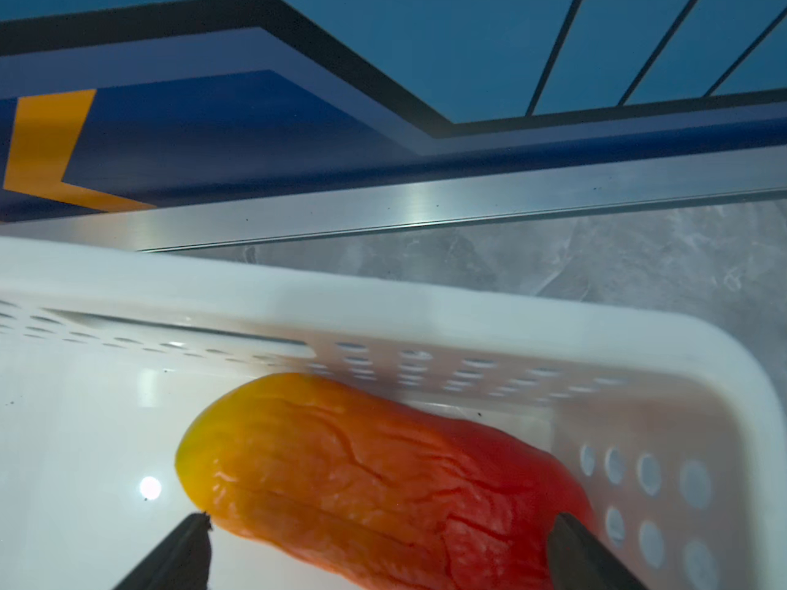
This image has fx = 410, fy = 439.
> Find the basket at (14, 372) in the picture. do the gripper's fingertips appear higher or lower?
lower
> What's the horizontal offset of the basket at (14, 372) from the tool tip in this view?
147 millimeters to the left
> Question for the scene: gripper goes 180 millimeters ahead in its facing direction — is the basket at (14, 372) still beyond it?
no
